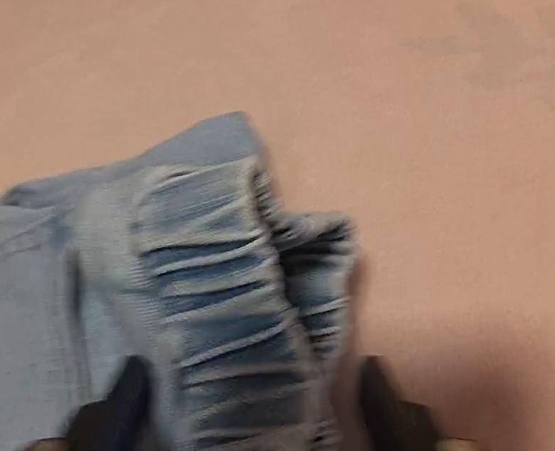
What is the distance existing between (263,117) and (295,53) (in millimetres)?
49

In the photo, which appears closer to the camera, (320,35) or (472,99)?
(472,99)

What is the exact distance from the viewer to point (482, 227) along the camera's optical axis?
0.469 feet

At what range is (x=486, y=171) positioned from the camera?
0.154 meters

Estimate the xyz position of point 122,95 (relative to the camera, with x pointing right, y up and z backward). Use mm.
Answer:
(-89, 76, -238)

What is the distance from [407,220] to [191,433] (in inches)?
3.97

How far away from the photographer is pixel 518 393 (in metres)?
0.112

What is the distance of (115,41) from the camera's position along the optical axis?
28.0 centimetres

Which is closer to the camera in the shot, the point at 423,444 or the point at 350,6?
the point at 423,444

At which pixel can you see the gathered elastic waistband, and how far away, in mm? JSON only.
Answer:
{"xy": [247, 335], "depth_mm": 106}

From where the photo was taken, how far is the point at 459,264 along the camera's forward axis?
5.46 inches

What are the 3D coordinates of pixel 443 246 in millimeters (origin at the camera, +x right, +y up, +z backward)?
(57, -7, -143)

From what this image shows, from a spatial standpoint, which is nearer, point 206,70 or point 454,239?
point 454,239

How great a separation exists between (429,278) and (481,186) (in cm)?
4.3

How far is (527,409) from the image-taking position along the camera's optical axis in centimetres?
10.8

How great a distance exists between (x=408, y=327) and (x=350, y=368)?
0.022 m

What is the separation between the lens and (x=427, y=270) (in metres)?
0.140

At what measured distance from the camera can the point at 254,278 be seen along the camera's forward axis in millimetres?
111
